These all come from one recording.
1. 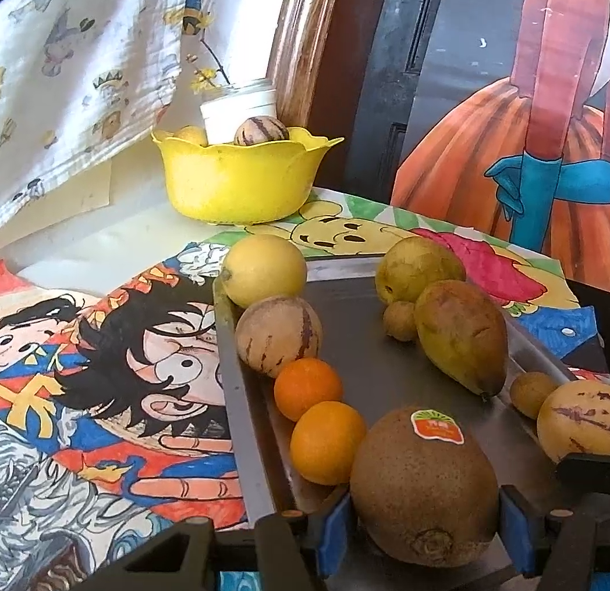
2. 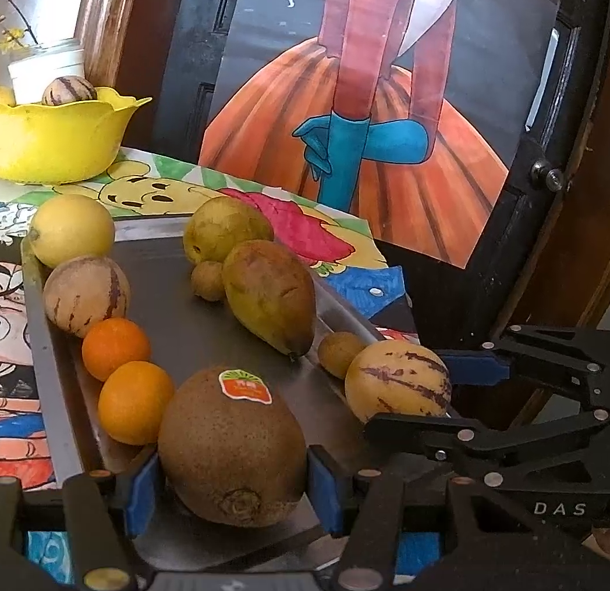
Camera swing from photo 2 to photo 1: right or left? left
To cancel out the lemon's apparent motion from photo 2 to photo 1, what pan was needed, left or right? right
